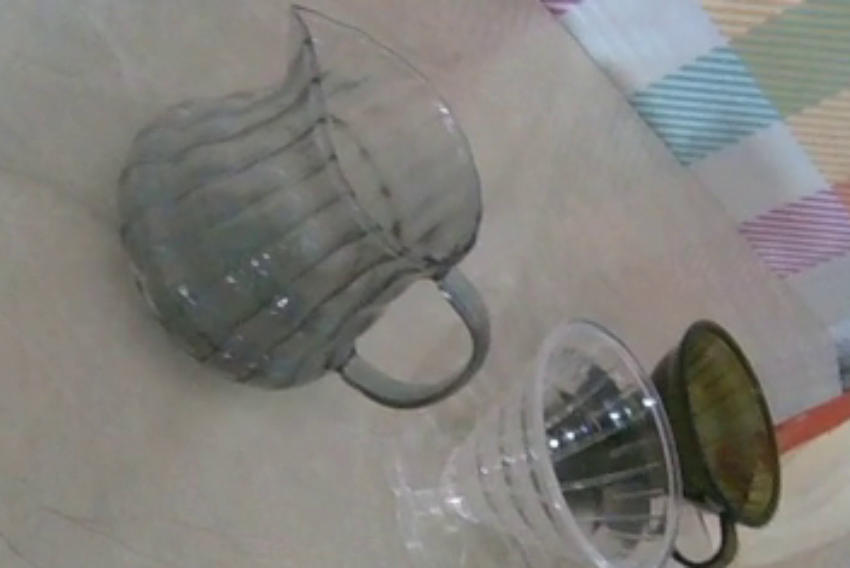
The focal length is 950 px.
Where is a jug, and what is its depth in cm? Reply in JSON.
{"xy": [286, 209], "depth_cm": 28.8}
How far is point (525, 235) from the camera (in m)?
0.534
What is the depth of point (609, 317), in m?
0.584
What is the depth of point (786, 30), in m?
0.630
